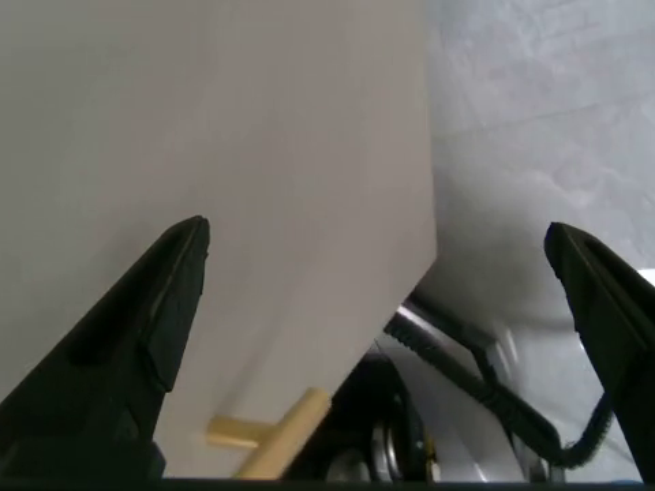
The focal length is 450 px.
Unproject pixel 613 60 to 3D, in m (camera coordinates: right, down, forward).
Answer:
(0.388, -0.251, 0.587)

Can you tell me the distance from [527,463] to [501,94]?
495 mm

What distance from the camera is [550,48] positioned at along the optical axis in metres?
0.61

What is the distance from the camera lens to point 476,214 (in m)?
0.69

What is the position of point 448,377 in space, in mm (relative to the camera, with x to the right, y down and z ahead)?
(137, 149, 501)

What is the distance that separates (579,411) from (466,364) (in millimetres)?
329

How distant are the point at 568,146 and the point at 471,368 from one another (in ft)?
1.18

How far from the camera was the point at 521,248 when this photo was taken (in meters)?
0.68

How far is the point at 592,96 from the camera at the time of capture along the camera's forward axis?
60.3cm

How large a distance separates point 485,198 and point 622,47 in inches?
10.53

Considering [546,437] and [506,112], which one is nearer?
[546,437]

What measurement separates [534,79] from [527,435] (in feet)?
1.57

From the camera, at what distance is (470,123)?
26.40 inches

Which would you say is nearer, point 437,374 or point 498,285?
point 437,374

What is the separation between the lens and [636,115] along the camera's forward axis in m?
0.59

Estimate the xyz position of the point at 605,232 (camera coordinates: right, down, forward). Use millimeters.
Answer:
(401, -19, 627)

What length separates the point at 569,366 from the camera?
68.0 centimetres

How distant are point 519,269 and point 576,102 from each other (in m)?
0.25

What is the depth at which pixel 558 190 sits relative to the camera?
64.0 cm

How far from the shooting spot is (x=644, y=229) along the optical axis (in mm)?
607

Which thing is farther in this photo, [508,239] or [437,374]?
[508,239]
